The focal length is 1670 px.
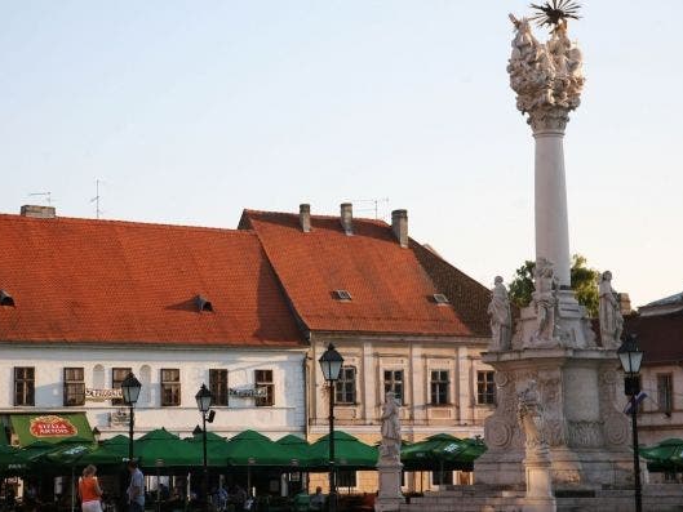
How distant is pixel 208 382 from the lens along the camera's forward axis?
206ft

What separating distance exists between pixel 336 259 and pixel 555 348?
3390 centimetres

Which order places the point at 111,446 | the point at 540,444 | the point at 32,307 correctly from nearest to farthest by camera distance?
the point at 540,444, the point at 111,446, the point at 32,307

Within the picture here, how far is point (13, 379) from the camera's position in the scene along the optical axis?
58563mm

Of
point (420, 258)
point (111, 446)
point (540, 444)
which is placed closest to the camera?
point (540, 444)

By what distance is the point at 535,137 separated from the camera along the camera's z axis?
37.9m

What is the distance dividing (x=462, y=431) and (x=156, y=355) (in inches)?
533

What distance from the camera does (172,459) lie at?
44.7 meters

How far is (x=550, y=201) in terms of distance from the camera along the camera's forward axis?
37.3 meters

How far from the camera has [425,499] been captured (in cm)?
3779

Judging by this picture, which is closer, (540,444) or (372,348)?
(540,444)

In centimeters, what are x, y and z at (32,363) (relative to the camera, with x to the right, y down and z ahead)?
(-1092, 379, 5900)

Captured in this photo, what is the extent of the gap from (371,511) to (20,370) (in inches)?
734

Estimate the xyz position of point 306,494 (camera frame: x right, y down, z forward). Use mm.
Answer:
(-1079, 7396, 51651)

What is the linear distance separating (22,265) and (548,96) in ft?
98.8

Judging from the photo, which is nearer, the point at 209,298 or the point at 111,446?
the point at 111,446

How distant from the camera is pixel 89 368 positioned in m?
60.2

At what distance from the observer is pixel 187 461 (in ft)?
147

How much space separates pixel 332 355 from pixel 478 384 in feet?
119

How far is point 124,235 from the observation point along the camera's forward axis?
2619 inches

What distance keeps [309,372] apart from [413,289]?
732 cm

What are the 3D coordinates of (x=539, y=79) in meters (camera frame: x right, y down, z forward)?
(4.44, -3.97, 37.49)

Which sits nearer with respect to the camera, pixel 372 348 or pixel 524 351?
pixel 524 351
